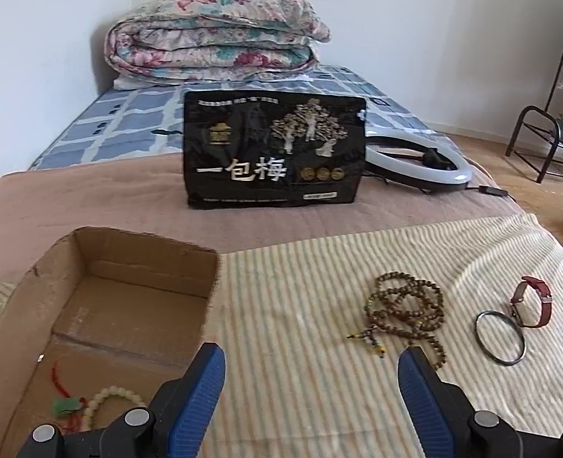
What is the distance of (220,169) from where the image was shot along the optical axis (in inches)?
16.12

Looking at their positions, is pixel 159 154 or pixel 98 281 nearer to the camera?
pixel 98 281

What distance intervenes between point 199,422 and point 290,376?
19.1 centimetres

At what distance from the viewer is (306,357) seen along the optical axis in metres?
0.271

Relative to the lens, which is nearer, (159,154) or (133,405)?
(133,405)

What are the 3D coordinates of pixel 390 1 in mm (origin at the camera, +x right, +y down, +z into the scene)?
(502, -1147, 1343)

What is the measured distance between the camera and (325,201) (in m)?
0.468

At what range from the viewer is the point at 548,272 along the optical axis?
0.374 meters

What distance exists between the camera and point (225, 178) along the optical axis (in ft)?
1.370

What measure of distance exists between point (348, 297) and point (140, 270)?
0.207 m

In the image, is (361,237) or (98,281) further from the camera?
(361,237)

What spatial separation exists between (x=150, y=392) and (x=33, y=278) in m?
0.147

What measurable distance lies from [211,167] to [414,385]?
0.370m

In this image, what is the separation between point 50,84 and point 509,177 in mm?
1947

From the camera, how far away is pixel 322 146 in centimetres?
43.0

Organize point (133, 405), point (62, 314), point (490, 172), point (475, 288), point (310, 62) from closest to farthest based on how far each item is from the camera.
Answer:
point (133, 405), point (62, 314), point (475, 288), point (310, 62), point (490, 172)

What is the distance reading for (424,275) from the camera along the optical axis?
36.0cm

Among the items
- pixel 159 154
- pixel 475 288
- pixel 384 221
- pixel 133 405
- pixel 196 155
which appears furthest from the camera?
pixel 159 154

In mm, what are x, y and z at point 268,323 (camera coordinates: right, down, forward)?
(-12, 85, 299)

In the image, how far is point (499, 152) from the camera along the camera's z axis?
175.4cm

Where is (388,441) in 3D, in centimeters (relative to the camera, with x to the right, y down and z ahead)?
(8.0, 16.0, 21.1)

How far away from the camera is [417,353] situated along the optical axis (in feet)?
0.289

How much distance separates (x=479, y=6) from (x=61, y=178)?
6.723 feet
